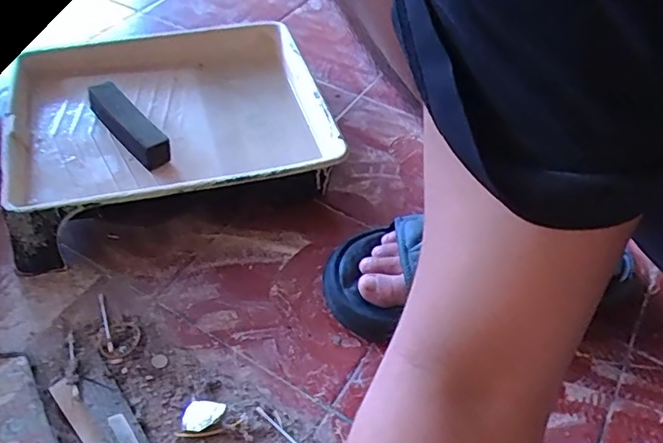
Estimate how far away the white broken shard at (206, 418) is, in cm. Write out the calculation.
Edges: (182, 415), (223, 415)
True span ≈ 3.4 cm
Apparent span = 223 - 182 = 41 px
Focal length ≈ 550 px
Depth = focal length × true span / apparent span = 550 × 3.4 / 41 = 45.6 cm
